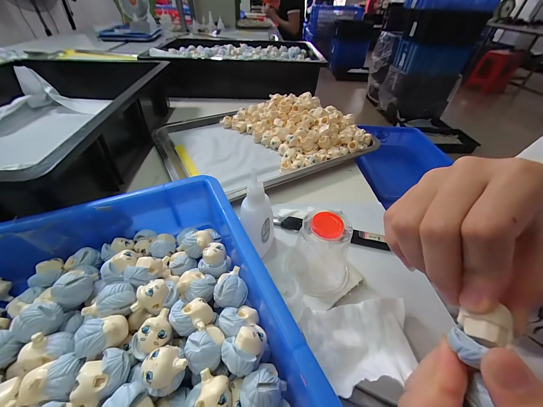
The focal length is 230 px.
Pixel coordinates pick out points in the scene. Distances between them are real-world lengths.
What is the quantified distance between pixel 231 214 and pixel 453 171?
157 millimetres

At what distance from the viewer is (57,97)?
0.483 metres

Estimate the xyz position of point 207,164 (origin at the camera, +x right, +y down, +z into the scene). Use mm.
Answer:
(-100, -61, 366)

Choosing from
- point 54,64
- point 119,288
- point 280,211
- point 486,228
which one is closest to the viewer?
point 486,228

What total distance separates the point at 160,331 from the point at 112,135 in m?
0.342

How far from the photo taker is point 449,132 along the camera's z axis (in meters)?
2.126

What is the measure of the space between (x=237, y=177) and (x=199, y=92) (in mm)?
390

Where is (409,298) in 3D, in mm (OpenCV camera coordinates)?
(125, 86, 210)

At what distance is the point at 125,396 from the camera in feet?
0.396

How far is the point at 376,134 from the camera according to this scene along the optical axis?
2.485ft

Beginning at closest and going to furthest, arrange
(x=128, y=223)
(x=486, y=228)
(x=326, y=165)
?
(x=486, y=228)
(x=128, y=223)
(x=326, y=165)

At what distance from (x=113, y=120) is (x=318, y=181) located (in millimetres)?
322

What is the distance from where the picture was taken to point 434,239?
11.4cm

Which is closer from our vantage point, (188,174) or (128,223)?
(128,223)

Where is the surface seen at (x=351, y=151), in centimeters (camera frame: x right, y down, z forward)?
(13.4, -8.7, 38.7)

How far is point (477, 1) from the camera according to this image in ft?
5.966

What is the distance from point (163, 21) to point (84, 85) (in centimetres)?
132.5

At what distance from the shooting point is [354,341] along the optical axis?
182mm

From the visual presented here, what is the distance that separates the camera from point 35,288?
0.188 metres

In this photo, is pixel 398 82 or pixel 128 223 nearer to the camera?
pixel 128 223

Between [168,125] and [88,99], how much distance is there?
0.236m

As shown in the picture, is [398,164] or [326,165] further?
[398,164]

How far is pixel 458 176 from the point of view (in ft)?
0.407
